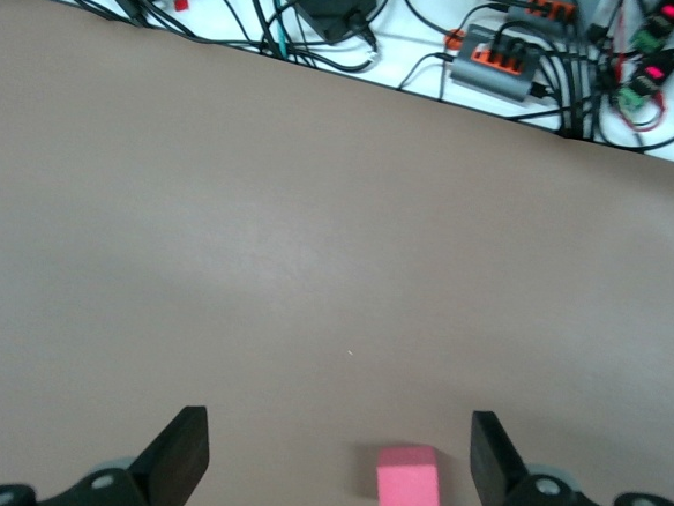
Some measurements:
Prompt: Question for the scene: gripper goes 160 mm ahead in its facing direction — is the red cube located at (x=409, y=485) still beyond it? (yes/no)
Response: Yes.

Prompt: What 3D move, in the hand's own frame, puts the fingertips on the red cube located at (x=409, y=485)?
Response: Move the gripper 5 cm right, 18 cm down and 27 cm forward.

